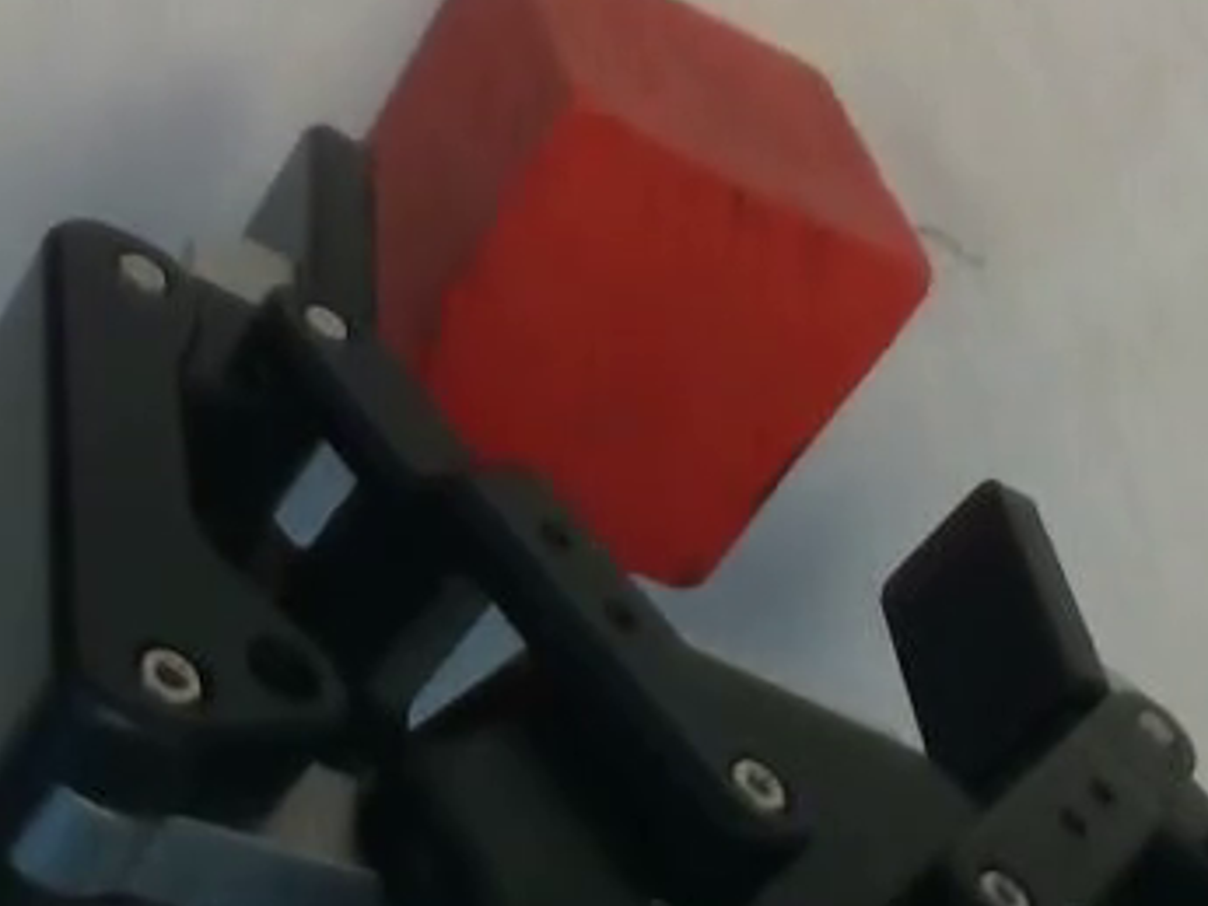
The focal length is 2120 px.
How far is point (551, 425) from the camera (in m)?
0.23
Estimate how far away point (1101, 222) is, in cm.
28.9
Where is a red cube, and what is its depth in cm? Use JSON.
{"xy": [653, 260], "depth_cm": 22.3}
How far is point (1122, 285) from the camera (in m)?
0.30
